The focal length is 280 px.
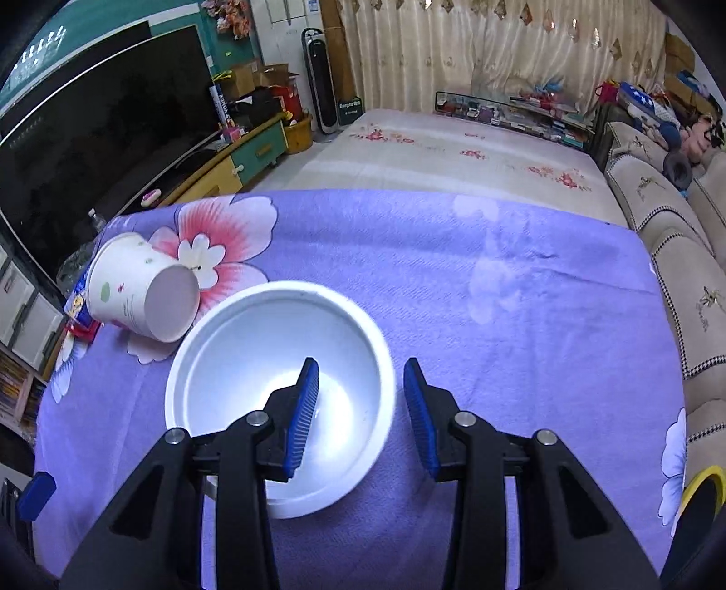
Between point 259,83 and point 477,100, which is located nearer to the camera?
point 259,83

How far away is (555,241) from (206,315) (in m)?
0.22

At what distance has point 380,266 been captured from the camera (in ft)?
0.58

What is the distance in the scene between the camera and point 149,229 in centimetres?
23.2

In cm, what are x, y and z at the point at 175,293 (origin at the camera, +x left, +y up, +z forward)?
(12.5, 0.3, 15.9)

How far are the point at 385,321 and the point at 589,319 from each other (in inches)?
5.32

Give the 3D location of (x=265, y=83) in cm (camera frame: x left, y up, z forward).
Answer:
(67.3, 152.3, 145.5)

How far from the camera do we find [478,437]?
6.7 centimetres

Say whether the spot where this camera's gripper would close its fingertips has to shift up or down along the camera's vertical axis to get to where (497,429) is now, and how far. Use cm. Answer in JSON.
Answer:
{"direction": "down", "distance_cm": 3.0}

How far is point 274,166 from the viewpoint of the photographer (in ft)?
5.73

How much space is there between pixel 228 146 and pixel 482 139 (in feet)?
5.12

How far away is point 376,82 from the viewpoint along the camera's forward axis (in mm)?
1954

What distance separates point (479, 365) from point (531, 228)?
0.11 m

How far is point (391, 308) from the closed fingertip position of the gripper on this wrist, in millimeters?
47

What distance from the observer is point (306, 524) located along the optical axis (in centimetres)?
10.1

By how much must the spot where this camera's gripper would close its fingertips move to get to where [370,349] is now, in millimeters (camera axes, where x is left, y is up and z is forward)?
(-3, 17, -25)

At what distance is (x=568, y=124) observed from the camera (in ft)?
4.40

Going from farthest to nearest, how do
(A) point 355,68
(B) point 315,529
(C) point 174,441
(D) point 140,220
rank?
(A) point 355,68, (D) point 140,220, (B) point 315,529, (C) point 174,441

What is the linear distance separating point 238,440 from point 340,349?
61 mm

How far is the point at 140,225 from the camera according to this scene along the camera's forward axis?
0.779 feet

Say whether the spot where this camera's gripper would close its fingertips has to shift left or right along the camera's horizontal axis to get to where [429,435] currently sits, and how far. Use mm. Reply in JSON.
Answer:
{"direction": "right", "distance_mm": 19}

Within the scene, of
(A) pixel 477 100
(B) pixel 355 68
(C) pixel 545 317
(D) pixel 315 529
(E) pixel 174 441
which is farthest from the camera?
(B) pixel 355 68

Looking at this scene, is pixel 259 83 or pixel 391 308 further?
pixel 259 83

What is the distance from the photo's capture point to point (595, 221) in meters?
0.16

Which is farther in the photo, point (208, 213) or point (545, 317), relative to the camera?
point (208, 213)

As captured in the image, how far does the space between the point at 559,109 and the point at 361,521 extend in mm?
2562

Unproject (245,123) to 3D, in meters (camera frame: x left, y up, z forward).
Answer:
(0.744, 1.130, 1.435)
